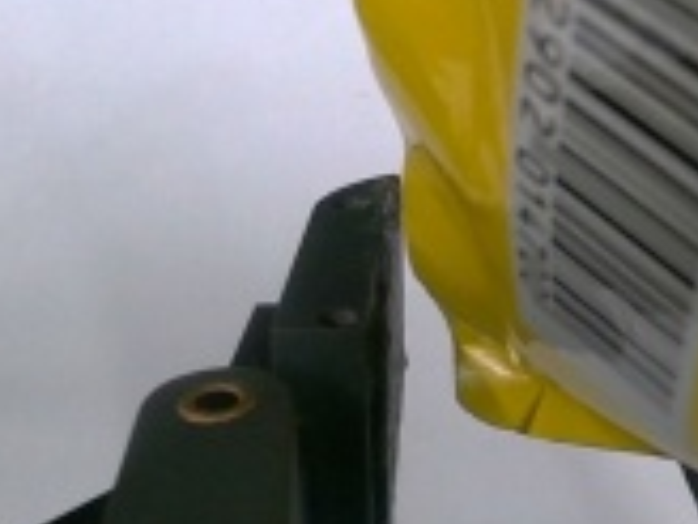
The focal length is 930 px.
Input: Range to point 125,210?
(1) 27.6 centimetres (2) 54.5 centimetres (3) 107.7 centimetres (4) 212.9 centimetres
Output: 1
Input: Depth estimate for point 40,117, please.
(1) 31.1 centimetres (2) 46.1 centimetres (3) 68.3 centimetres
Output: 1
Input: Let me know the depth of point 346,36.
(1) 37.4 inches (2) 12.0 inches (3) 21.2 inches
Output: 2
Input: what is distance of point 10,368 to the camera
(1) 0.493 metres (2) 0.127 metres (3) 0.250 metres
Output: 3
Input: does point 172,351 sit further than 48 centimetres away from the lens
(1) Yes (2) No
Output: 2
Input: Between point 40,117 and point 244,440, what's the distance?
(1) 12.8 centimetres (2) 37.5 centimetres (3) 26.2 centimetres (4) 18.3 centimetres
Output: 3
